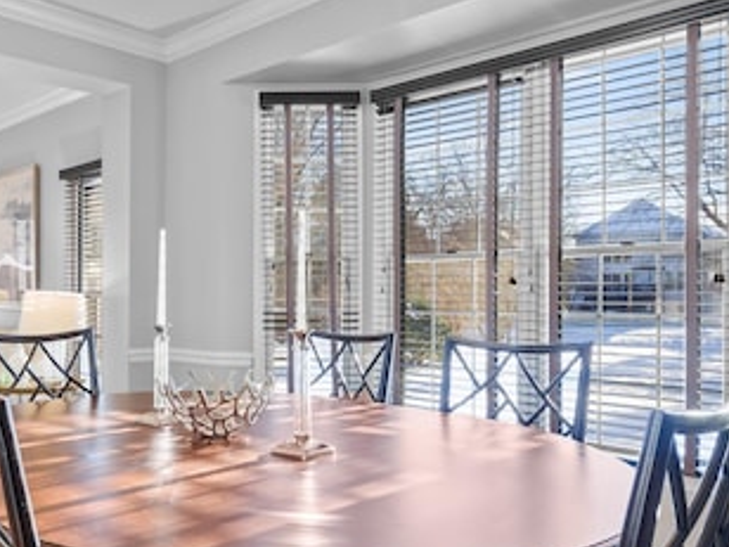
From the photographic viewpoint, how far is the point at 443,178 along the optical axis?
3.93 m

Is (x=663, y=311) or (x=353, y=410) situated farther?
(x=663, y=311)

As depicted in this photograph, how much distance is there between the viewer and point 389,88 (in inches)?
162

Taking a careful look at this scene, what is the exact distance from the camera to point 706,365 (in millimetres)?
3108

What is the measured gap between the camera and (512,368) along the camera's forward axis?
12.3 feet

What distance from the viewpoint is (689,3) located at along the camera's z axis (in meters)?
3.15

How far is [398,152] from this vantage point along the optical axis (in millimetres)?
4094

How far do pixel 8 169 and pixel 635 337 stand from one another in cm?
542

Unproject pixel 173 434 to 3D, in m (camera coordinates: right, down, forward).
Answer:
(-0.51, 0.43, 1.96)

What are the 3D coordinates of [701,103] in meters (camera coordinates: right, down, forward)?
(1.26, -0.65, 3.12)

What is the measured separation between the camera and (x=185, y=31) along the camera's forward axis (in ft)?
13.7

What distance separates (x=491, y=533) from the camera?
125 cm

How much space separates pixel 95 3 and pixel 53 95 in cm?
209

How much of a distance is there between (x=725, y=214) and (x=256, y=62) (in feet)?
7.45

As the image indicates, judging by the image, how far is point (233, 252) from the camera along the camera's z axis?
4.19 meters

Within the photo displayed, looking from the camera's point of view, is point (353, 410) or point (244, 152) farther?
point (244, 152)

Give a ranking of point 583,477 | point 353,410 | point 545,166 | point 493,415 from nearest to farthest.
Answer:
point 583,477, point 353,410, point 493,415, point 545,166

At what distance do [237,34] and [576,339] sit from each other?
2321mm

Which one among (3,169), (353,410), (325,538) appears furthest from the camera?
(3,169)

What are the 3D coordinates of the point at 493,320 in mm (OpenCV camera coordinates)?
(587, 226, 3704)

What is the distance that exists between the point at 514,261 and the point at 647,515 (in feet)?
8.85

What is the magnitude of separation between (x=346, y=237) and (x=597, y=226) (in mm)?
1336
